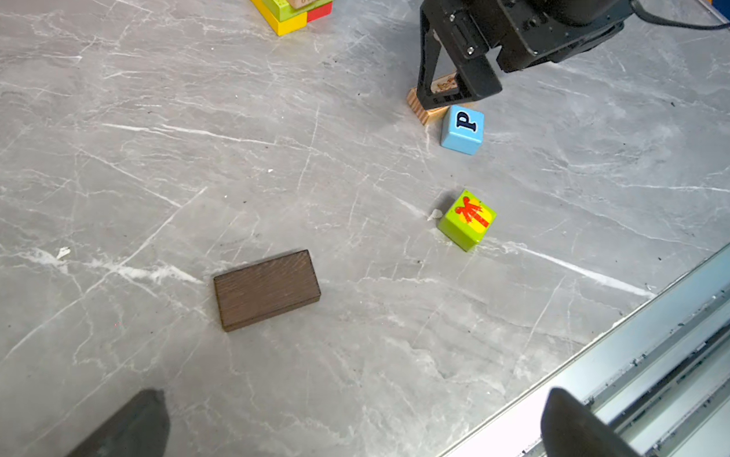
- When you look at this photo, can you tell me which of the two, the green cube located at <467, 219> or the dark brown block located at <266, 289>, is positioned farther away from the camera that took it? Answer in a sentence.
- For the green cube located at <467, 219> versus the dark brown block located at <266, 289>, the deeper object is the green cube.
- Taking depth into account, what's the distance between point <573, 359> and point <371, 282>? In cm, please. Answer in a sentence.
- The real-world distance between point <573, 359> and point <371, 282> is approximately 14.5 centimeters.
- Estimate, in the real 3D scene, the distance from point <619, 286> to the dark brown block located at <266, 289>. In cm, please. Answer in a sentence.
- The vector from point <619, 286> to the dark brown block located at <266, 289> has a length of 25.8 centimeters.
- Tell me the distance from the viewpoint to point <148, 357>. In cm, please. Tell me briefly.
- Along the camera's viewing axis, point <148, 357> is 23.0 centimeters out.
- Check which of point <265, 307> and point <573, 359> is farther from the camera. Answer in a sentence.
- In this photo, of point <265, 307> and point <573, 359>, the more distant one is point <573, 359>.
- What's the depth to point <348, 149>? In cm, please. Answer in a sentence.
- Judging by eye, point <348, 149> is 30.5 centimeters from the camera.
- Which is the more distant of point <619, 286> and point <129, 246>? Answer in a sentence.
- When point <619, 286> and point <129, 246> are compared by camera distance, the farther is point <619, 286>.
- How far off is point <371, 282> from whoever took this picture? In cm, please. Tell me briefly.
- The camera sees point <371, 282> at a depth of 26.9 centimeters.
